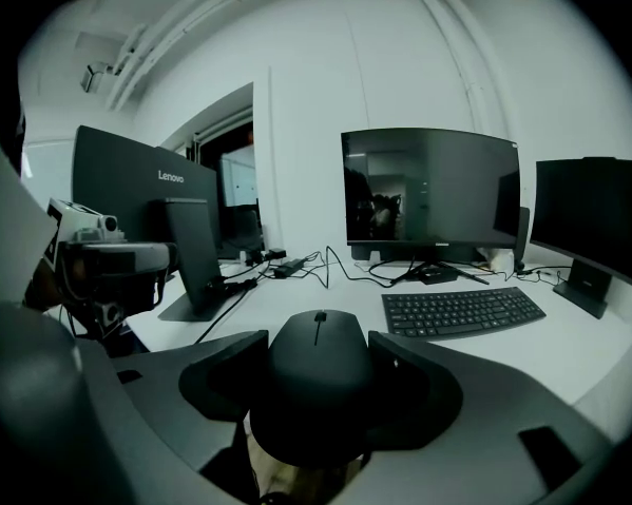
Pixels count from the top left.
**Question:** What's the 3D distance pixel (x=378, y=323) to pixel (x=425, y=130)? Tell me briefly.
**Answer:** approx 54.7 centimetres

**Question:** Taking pixel (x=378, y=323) as the reference, how far behind it is pixel (x=425, y=130) in depth? Tell me briefly.
**Answer:** Around 5.5 centimetres deeper.

**Question:** Please tell me the depth of pixel (x=212, y=189) as seen from the camera. Tell me briefly.
**Answer:** 54.8 centimetres, roughly.

**Question:** Measure pixel (x=449, y=342) to pixel (x=429, y=240), straight line. Tell me briefly.
**Answer:** roughly 32.7 centimetres

**Question:** How much farther into the scene does pixel (x=194, y=292) lie than pixel (x=449, y=342)? Tell me briefly.
**Answer:** 14.0 centimetres more distance.

**Question:** pixel (x=304, y=308) further from lens than pixel (x=429, y=240)
**Answer:** No.

**Question:** How far does pixel (x=304, y=308) sit from pixel (x=212, y=189)? Tell me briefly.
**Answer:** Best guess: 57.3 centimetres.

